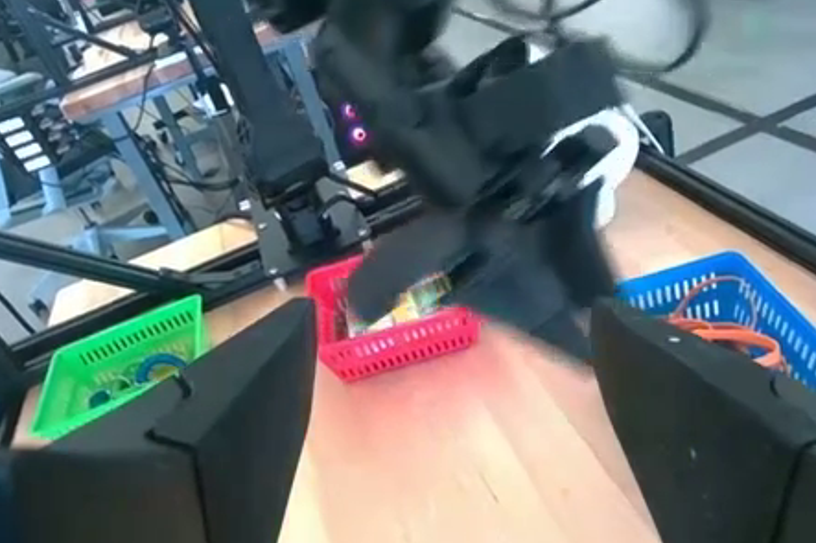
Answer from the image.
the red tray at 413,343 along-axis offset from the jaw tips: 341 mm
